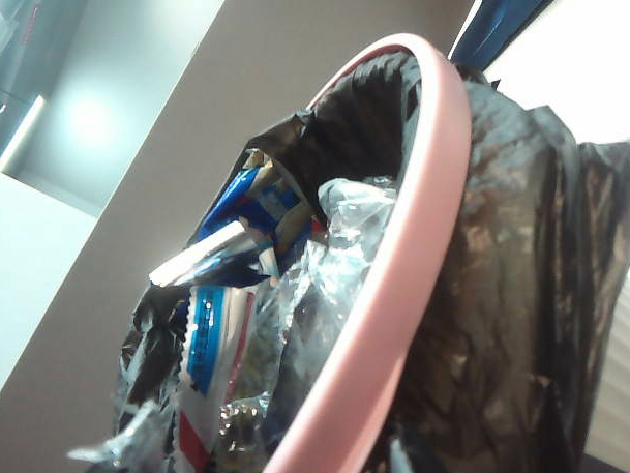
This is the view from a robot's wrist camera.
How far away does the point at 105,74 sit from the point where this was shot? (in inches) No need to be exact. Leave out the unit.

207

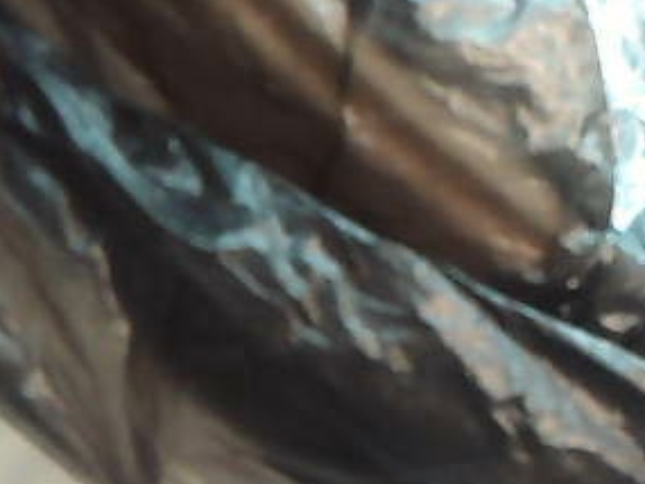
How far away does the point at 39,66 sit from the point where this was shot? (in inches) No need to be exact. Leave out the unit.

4

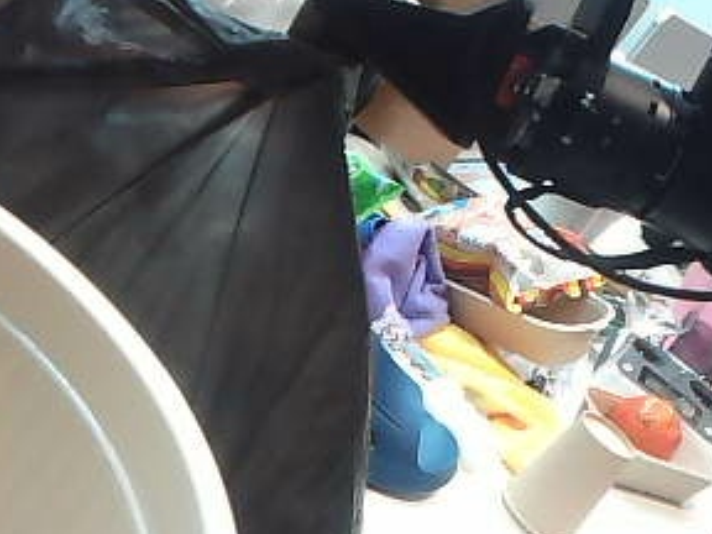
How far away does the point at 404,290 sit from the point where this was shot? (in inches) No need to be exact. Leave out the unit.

41

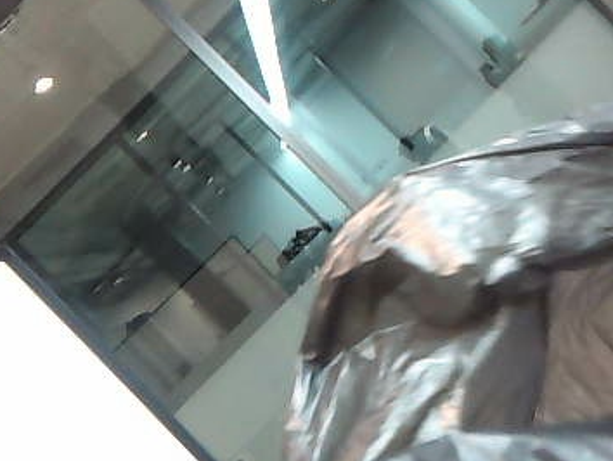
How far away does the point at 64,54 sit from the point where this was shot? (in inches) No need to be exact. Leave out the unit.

124

